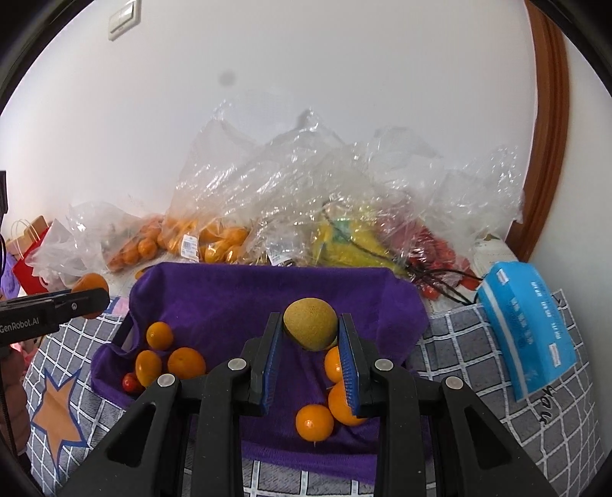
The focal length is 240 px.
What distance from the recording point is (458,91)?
24.5cm

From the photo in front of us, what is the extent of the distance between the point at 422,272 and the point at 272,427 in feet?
0.79

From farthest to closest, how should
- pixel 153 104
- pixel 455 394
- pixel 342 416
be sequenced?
1. pixel 153 104
2. pixel 342 416
3. pixel 455 394

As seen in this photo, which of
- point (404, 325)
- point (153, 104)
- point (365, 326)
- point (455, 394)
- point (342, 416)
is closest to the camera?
point (455, 394)

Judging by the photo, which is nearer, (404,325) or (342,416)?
(342,416)

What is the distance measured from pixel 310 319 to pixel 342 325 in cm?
1.6

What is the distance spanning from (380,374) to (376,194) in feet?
0.70

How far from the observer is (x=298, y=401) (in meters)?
0.19

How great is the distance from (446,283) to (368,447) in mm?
212

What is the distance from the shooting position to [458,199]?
0.961ft

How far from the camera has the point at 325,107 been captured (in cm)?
29.6

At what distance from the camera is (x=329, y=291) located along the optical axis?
0.28 meters

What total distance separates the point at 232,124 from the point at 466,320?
0.43 meters

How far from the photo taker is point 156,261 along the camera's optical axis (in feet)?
1.22

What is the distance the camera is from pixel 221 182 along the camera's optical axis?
32.3 cm

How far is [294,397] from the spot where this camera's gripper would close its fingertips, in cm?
11.1

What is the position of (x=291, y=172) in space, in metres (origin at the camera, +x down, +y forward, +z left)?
(-0.120, 0.305, 0.025)

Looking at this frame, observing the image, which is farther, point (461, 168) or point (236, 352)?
point (461, 168)

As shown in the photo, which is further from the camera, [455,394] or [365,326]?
[365,326]

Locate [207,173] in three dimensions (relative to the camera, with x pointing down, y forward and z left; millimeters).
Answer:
(-129, 309, 153)

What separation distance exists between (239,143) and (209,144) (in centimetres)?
4.2

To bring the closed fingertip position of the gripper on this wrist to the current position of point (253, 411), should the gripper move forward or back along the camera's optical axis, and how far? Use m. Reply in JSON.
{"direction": "back", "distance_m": 0.064}

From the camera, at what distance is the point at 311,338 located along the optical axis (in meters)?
0.11

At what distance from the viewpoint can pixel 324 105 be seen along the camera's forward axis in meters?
0.29

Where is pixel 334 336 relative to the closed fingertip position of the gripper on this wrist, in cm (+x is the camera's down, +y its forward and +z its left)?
(0.1, -1.6, -1.1)

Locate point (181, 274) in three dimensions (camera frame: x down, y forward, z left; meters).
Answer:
(0.020, 0.296, 0.180)

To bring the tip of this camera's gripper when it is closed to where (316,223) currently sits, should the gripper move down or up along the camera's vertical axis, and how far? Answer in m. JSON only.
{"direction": "up", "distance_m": 0.085}
